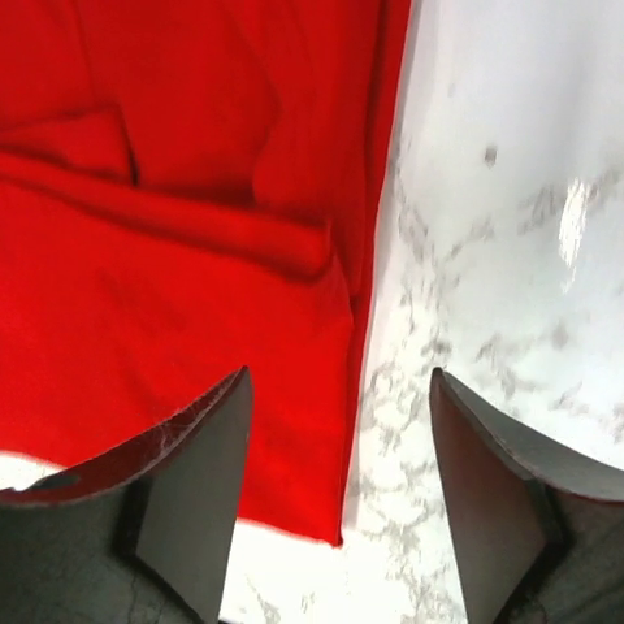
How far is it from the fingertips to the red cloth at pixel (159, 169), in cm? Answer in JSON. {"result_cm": 12.2}
